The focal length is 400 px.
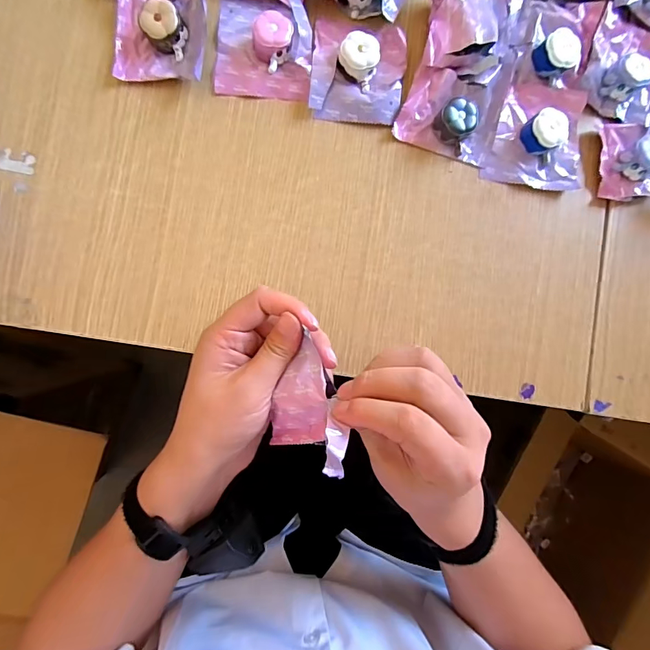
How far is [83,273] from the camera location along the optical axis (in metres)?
0.330

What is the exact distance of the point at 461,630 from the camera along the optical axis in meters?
0.358

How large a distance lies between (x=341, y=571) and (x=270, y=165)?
40.5cm

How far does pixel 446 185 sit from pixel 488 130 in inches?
2.44

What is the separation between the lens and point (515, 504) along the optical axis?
2.886ft

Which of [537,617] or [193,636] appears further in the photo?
[537,617]

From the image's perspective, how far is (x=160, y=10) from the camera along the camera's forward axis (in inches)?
12.52

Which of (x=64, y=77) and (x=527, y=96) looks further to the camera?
(x=527, y=96)

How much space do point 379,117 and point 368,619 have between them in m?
0.438

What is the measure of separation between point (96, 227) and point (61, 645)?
342 mm

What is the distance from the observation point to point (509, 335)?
36.3cm

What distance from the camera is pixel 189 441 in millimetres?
270

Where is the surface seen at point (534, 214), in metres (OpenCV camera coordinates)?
(0.192, -0.102, 0.370)

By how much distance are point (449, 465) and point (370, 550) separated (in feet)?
0.964

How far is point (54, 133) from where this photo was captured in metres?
0.332

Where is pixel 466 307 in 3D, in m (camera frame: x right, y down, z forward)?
(0.127, -0.016, 0.361)

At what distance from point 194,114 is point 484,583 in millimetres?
468

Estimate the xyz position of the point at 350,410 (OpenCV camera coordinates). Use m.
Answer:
(0.015, 0.049, 0.233)

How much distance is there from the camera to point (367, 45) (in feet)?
1.109

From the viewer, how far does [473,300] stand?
0.362m
